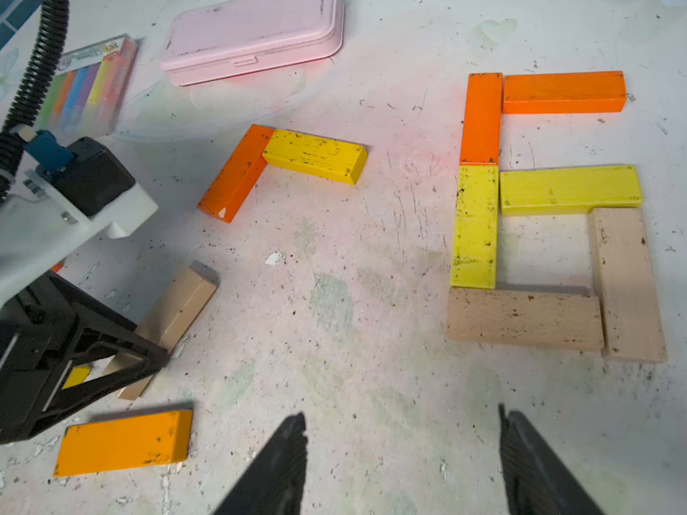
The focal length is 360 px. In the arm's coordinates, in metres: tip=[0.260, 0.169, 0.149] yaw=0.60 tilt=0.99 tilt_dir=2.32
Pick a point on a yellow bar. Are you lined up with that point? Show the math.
Yellow bar: at (475, 236)
Spot straight below the gripper: (446, 434)
Error right in the image ≈ 0.029 m
Error up in the image ≈ 0.112 m
Image right, in the arm's axes = (cos(yaw), sin(yaw)) = (cos(0.60), sin(0.60)) = (0.825, 0.565)
Image up, in the arm's axes = (-sin(yaw), cos(yaw)) = (-0.565, 0.825)
Move = error right × image right + error up × image up = 0.029 × (0.825, 0.565) + 0.112 × (-0.565, 0.825) = (-0.039, 0.109) m
Target = tip + move = (0.260, 0.169) + (-0.039, 0.109) = (0.221, 0.278) m
Length of the move = √((-0.039)² + 0.109²) = 0.116 m
Lined up (within 0.02 m)? 0.116 ≥ 0.02, so no
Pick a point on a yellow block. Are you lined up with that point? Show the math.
Yellow block: at (550, 191)
Spot straight below the gripper: (446, 434)
Error right in the image ≈ 0.083 m
Error up in the image ≈ 0.139 m
Image right, in the arm's axes = (cos(yaw), sin(yaw)) = (cos(0.60), sin(0.60)) = (0.825, 0.565)
Image up, in the arm's axes = (-sin(yaw), cos(yaw)) = (-0.565, 0.825)
Move = error right × image right + error up × image up = 0.083 × (0.825, 0.565) + 0.139 × (-0.565, 0.825) = (-0.010, 0.162) m
Target = tip + move = (0.260, 0.169) + (-0.010, 0.162) = (0.250, 0.331) m
Length of the move = √((-0.010)² + 0.162²) = 0.162 m
Lined up (within 0.02 m)? 0.162 ≥ 0.02, so no
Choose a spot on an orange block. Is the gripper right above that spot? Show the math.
Orange block: at (565, 92)
Spot straight below the gripper: (446, 434)
Error right in the image ≈ 0.110 m
Error up in the image ≈ 0.223 m
Image right, in the arm's axes = (cos(yaw), sin(yaw)) = (cos(0.60), sin(0.60)) = (0.825, 0.565)
Image up, in the arm's axes = (-sin(yaw), cos(yaw)) = (-0.565, 0.825)
Move = error right × image right + error up × image up = 0.110 × (0.825, 0.565) + 0.223 × (-0.565, 0.825) = (-0.035, 0.246) m
Target = tip + move = (0.260, 0.169) + (-0.035, 0.246) = (0.225, 0.415) m
Length of the move = √((-0.035)² + 0.246²) = 0.248 m
Lined up (within 0.02 m)? 0.248 ≥ 0.02, so no
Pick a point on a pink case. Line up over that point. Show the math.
Pink case: at (279, 27)
Spot straight below the gripper: (446, 434)
Error right in the image ≈ -0.143 m
Error up in the image ≈ 0.341 m
Image right, in the arm's axes = (cos(yaw), sin(yaw)) = (cos(0.60), sin(0.60)) = (0.825, 0.565)
Image up, in the arm's axes = (-sin(yaw), cos(yaw)) = (-0.565, 0.825)
Move = error right × image right + error up × image up = -0.143 × (0.825, 0.565) + 0.341 × (-0.565, 0.825) = (-0.311, 0.201) m
Target = tip + move = (0.260, 0.169) + (-0.311, 0.201) = (-0.051, 0.370) m
Length of the move = √((-0.311)² + 0.201²) = 0.370 m
Lined up to begin with (within 0.02 m)? 0.370 ≥ 0.02, so no
